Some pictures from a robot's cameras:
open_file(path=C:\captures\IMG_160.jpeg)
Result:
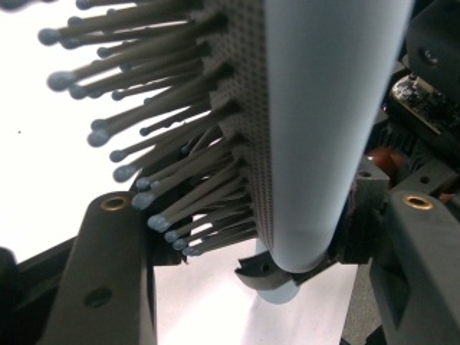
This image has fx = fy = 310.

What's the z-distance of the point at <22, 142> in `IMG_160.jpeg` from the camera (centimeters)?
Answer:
23.5
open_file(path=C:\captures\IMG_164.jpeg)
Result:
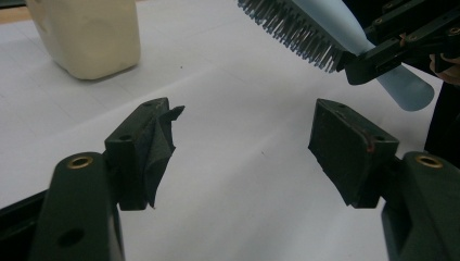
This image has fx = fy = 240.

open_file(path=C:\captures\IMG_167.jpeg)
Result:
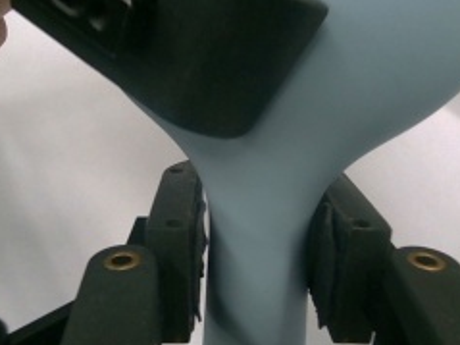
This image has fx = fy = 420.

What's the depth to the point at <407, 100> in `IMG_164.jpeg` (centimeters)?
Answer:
20.9
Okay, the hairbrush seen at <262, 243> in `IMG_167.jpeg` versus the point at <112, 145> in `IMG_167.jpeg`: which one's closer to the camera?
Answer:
hairbrush seen at <262, 243> in `IMG_167.jpeg`
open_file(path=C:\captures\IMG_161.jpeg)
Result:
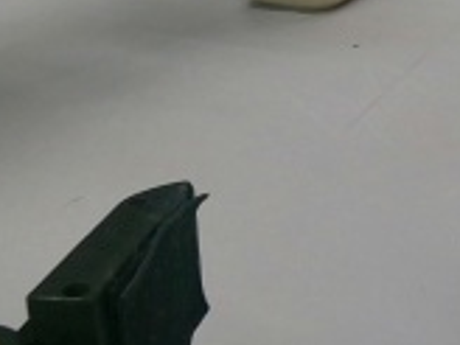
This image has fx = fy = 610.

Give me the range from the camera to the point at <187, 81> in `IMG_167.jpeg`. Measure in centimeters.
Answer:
6.8
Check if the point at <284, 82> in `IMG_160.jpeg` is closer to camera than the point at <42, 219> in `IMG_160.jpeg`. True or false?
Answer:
true
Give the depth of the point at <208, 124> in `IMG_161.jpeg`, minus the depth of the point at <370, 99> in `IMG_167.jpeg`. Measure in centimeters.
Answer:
22.1
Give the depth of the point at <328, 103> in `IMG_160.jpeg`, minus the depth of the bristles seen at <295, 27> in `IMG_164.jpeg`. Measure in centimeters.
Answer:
-11.5
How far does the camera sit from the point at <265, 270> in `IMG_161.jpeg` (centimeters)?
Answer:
20.3
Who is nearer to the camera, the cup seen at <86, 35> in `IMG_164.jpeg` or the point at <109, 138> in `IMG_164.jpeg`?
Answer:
point at <109, 138> in `IMG_164.jpeg`
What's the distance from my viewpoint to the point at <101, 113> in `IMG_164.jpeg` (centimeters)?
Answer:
22.5
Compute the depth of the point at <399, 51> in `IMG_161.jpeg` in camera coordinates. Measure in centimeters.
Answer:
30.3
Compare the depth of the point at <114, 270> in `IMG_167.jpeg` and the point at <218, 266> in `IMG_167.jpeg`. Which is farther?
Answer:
point at <218, 266> in `IMG_167.jpeg`
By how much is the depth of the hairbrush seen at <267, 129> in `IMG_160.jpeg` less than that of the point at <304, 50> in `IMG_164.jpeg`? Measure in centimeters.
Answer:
11.5
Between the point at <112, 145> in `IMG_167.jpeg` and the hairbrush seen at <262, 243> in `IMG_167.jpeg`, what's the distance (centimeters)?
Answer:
17.1
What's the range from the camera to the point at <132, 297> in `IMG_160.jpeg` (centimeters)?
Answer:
5.3
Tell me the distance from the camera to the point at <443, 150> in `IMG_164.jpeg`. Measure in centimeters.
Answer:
27.6
